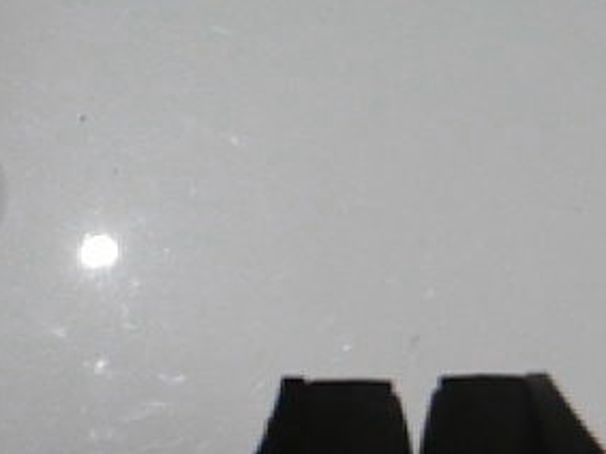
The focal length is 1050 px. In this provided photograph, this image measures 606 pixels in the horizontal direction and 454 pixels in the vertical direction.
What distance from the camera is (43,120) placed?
48.4 centimetres

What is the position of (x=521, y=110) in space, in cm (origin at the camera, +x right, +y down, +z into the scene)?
(10.6, -5.7, 50.3)

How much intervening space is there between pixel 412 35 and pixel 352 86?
48mm

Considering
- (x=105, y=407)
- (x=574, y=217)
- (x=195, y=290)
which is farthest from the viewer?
(x=574, y=217)

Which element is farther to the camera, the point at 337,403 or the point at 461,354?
the point at 461,354

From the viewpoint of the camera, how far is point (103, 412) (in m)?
0.408

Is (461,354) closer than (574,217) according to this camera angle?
Yes

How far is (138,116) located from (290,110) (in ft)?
0.228

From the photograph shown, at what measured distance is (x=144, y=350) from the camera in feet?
1.387

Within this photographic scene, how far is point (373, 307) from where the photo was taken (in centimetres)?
43.7

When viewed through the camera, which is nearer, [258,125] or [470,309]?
[470,309]

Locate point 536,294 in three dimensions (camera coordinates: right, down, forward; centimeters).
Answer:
(9.9, 2.9, 44.5)

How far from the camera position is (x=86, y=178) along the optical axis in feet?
1.536

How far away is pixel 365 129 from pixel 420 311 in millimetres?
99

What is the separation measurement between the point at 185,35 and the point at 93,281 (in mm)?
144

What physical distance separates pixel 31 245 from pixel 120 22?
132 mm

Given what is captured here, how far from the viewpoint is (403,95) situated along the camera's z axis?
0.505 m

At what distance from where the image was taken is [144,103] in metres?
0.494

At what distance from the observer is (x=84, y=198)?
1.516 feet

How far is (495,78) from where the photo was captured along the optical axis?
0.514 meters

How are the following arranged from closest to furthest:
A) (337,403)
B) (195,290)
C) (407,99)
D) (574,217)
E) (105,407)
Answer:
(337,403) → (105,407) → (195,290) → (574,217) → (407,99)

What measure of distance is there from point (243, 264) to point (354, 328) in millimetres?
55

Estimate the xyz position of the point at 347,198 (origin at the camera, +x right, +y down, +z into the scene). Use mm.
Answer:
(20, -13, 469)
